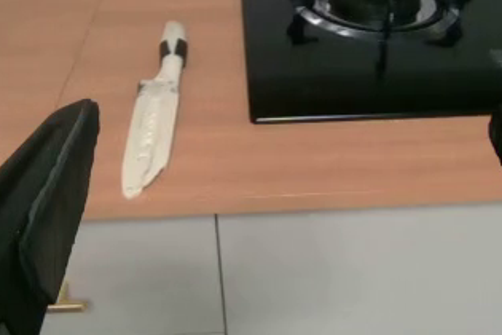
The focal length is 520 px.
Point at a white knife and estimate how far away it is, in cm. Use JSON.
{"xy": [155, 115], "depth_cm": 48.4}
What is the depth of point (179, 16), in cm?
65.7
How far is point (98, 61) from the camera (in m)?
0.577
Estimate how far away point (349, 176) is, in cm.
45.3
